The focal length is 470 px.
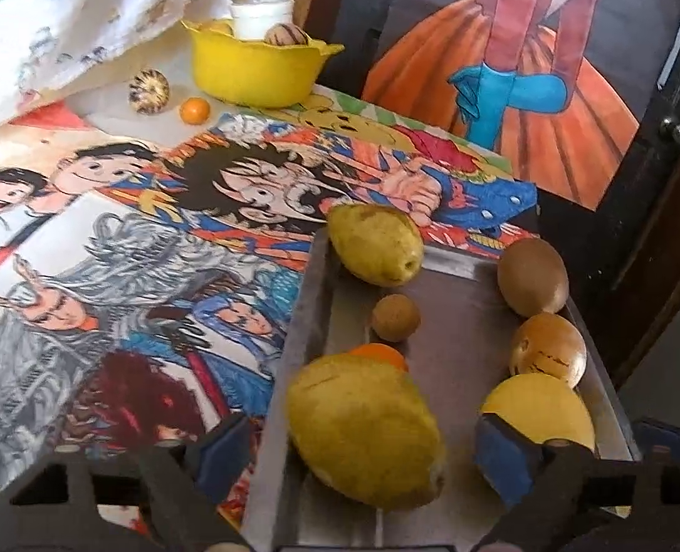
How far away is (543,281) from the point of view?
11.80 inches

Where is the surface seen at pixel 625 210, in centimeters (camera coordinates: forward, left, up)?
(94.6, -67.3, 16.6)

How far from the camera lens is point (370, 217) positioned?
28.9 centimetres

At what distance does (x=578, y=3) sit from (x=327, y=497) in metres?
0.981

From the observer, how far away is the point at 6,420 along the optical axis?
0.473 ft

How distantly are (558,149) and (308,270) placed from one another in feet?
2.749

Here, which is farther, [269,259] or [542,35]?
[542,35]

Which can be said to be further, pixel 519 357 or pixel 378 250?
pixel 378 250

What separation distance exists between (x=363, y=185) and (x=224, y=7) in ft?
1.304

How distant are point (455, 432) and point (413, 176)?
0.316 meters

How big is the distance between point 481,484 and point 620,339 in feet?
3.035

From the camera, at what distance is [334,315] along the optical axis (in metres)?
0.273

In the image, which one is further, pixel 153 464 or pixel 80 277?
pixel 80 277

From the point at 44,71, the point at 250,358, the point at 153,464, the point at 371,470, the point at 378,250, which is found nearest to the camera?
the point at 153,464

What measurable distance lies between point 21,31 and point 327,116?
1.444 feet

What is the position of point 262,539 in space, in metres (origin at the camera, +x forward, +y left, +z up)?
(0.140, 0.027, -0.089)

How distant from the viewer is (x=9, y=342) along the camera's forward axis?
0.181 metres

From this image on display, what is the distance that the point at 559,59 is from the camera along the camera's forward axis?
80.3 cm

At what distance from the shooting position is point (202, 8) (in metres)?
0.558

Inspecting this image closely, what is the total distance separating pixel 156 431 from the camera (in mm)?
164

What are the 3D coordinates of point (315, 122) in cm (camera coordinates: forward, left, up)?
(60.0, 3.4, 20.6)

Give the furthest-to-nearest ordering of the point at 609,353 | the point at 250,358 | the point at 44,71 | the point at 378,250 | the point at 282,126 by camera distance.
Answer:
1. the point at 609,353
2. the point at 282,126
3. the point at 44,71
4. the point at 378,250
5. the point at 250,358

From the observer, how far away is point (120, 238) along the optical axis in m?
0.272
